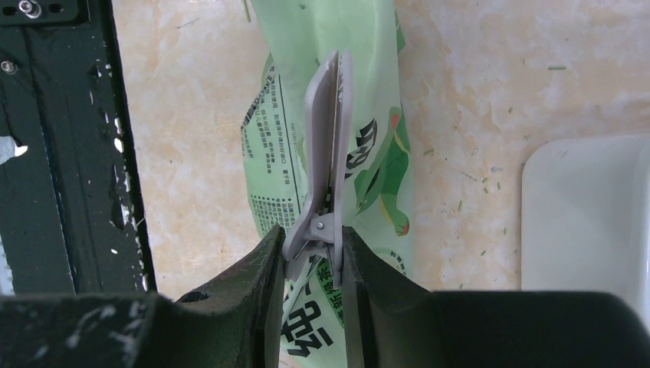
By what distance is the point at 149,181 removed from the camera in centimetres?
28.7

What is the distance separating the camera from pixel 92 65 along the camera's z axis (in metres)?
0.270

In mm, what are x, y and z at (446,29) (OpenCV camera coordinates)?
(99, -128, 269)

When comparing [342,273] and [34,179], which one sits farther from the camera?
[34,179]

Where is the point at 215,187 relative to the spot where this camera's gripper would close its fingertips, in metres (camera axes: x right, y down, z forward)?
(-0.091, -0.020, 0.139)

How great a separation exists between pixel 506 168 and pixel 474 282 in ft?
0.353

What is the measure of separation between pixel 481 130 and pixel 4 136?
1.313 feet

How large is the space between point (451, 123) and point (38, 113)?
0.344m

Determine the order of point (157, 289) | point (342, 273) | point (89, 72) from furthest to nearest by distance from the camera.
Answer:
point (157, 289) → point (89, 72) → point (342, 273)

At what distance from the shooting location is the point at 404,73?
27.4 cm

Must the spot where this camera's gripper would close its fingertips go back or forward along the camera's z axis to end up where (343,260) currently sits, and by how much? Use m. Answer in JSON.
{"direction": "back", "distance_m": 0.024}

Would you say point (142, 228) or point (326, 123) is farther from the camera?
point (142, 228)

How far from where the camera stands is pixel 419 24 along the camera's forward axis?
26.8 cm

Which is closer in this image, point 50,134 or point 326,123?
point 326,123

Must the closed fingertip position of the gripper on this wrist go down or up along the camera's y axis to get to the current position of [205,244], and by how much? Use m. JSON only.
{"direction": "down", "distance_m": 0.031}

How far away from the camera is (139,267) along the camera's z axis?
29.7 cm

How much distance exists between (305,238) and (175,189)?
19.8 centimetres

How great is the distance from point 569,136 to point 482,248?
0.398 ft

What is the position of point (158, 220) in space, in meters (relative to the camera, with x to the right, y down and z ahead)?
(-0.148, 0.030, 0.293)

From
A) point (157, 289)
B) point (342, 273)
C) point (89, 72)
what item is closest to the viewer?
point (342, 273)

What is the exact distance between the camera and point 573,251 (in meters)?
0.216

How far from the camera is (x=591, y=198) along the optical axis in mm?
196

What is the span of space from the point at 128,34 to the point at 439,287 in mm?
346

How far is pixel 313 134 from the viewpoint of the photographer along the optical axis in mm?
122

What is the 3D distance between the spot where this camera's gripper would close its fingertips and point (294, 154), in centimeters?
7.3

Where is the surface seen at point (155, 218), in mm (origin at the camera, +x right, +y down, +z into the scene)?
(-150, 28, 292)

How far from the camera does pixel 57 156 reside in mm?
280
